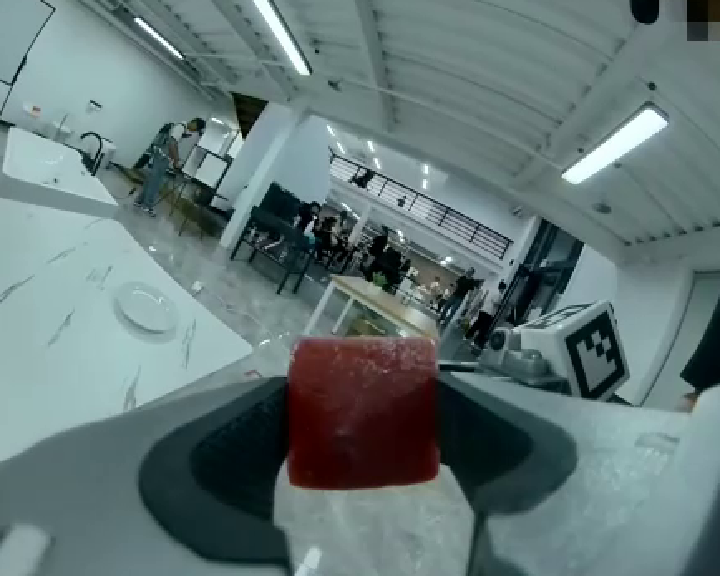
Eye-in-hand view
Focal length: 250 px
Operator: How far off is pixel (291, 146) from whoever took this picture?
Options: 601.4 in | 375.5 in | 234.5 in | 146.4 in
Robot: 146.4 in
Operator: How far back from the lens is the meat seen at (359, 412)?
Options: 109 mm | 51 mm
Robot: 109 mm
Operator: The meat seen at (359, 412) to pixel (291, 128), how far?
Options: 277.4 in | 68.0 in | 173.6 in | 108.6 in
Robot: 173.6 in
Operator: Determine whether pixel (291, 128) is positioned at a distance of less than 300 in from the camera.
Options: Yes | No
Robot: Yes
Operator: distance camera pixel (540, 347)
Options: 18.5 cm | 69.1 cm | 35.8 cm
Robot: 18.5 cm
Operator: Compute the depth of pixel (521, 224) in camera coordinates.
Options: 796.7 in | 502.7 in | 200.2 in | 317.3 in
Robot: 200.2 in
